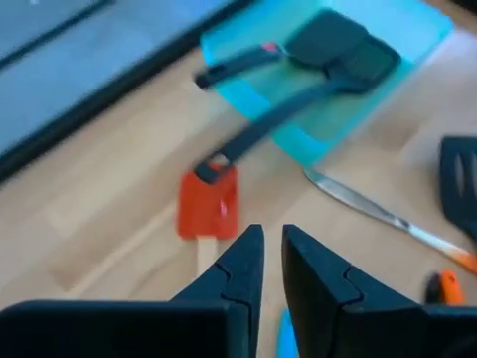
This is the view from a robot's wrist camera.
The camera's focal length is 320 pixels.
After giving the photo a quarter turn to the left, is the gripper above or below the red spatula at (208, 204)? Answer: above
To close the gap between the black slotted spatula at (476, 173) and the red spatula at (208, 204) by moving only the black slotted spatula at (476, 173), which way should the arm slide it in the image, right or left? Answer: left
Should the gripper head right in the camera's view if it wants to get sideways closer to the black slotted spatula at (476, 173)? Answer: yes
